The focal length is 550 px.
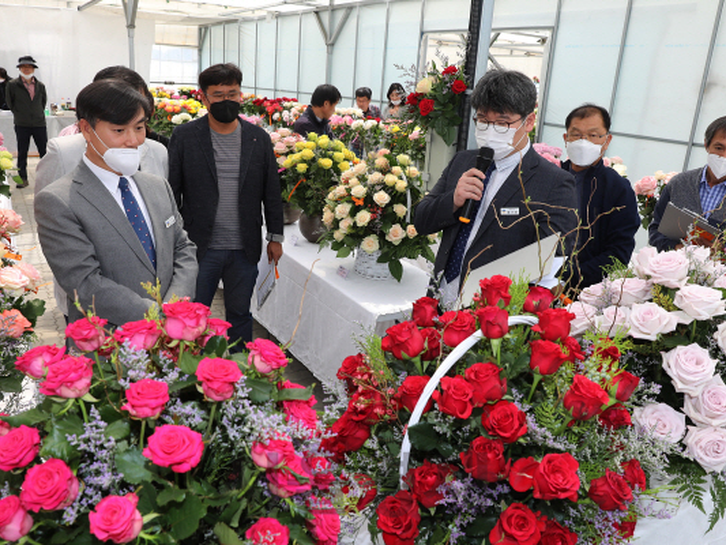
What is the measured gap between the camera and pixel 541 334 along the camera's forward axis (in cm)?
104

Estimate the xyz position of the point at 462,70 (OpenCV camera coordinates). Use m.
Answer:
(0.72, -1.46, 3.96)

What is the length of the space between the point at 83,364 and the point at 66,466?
14 cm

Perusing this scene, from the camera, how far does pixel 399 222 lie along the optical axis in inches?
104

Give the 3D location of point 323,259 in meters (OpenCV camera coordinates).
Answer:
(-0.22, -0.07, 3.05)

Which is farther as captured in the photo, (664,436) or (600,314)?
(600,314)

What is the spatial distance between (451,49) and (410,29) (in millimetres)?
798

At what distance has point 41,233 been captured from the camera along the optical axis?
1.59 m

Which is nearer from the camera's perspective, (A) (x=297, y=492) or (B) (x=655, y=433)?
(A) (x=297, y=492)

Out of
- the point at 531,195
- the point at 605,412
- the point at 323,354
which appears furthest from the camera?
the point at 323,354

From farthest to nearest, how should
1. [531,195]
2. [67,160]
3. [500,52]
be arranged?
[500,52]
[67,160]
[531,195]

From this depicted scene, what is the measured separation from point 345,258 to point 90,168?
153cm

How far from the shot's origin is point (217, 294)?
4813 millimetres

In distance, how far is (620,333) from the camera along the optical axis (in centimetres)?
119

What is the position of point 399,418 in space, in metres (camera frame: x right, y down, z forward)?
(0.07, 0.27, 1.03)

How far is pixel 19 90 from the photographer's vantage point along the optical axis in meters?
7.91

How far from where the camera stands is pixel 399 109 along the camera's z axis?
17.4ft

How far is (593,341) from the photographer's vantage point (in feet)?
3.77

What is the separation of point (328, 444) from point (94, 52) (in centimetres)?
1487

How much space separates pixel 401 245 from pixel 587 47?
486 cm

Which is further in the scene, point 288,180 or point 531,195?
point 288,180

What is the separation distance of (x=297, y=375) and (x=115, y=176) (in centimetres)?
194

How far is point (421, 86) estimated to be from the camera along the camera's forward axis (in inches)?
160
